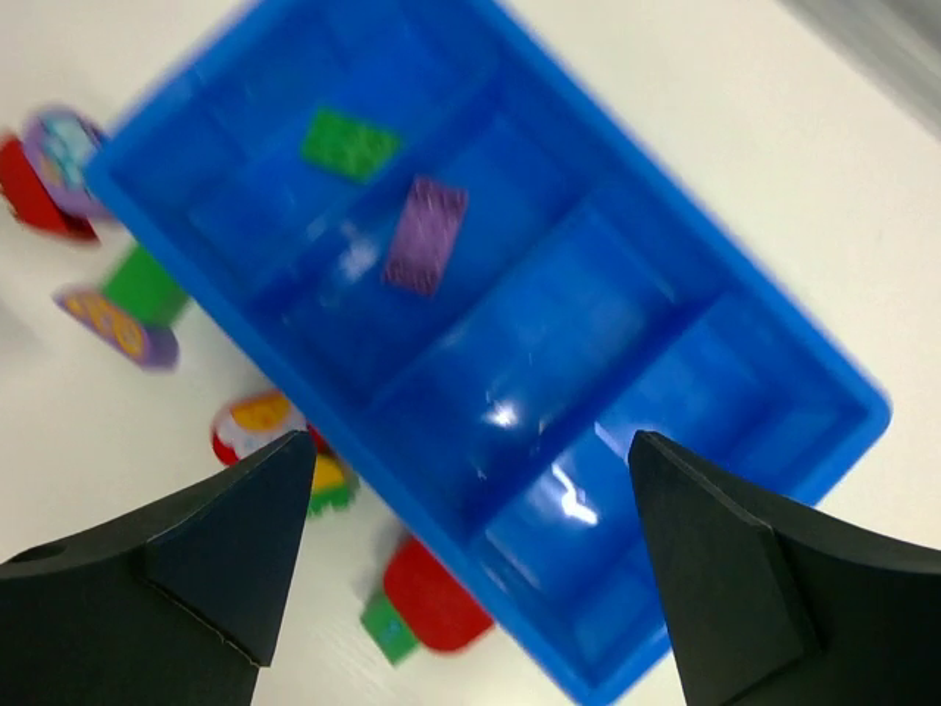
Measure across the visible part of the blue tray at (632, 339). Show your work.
True size ≈ 19.3 cm
Opposite edges: (334, 445), (640, 150)
Apparent size = √((640 - 334)² + (445 - 150)²) = 425 px
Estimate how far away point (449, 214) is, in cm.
32.4
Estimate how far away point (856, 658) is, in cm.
6.2
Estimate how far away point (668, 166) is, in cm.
35.2
